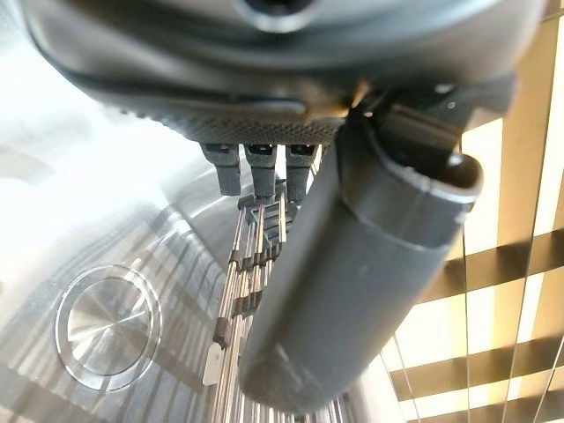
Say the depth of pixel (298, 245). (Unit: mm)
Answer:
About 62 millimeters from the camera.
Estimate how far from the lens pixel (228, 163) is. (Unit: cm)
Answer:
That's 13 centimeters.
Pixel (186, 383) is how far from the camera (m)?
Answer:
The camera is 0.34 meters from pixel (186, 383).
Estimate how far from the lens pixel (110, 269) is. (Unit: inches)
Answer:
Roughly 12 inches.
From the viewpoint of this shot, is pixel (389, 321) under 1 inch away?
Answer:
Nope.
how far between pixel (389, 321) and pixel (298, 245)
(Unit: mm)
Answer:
The distance is about 27 millimeters.
